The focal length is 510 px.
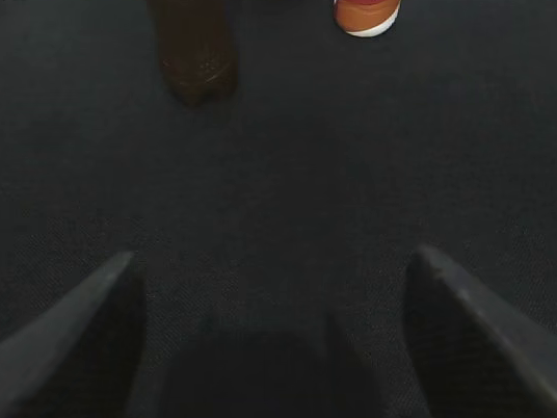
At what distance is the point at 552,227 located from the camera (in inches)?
12.30

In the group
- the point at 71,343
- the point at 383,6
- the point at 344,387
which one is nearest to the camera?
the point at 71,343

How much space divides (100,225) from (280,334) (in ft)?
0.45

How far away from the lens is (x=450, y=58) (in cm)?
39.0

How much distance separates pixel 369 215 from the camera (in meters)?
0.32

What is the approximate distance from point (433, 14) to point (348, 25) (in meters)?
0.07

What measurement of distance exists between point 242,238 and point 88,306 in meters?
0.23

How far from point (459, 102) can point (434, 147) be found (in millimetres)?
46

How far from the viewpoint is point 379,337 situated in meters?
0.28

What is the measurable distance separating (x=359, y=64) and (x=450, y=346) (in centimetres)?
32.9

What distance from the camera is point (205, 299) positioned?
0.30m

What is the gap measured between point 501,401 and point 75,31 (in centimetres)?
44.8

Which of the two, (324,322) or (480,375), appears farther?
(324,322)

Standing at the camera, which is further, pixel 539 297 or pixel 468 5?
pixel 468 5

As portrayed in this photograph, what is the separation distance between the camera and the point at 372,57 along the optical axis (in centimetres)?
39.6

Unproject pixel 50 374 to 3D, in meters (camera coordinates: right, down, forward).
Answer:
(-0.032, 0.023, 0.074)

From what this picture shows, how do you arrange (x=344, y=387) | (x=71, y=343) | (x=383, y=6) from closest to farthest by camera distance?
(x=71, y=343)
(x=344, y=387)
(x=383, y=6)

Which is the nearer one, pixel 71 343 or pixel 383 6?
pixel 71 343

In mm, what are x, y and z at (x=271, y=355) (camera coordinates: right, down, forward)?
(-4, 79, 284)

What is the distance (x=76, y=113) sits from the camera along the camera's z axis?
1.261 feet

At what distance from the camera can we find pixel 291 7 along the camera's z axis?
43.4 centimetres

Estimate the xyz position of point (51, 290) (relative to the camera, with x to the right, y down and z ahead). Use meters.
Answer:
(-0.136, 0.049, 0.311)

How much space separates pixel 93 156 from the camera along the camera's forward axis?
1.189 ft
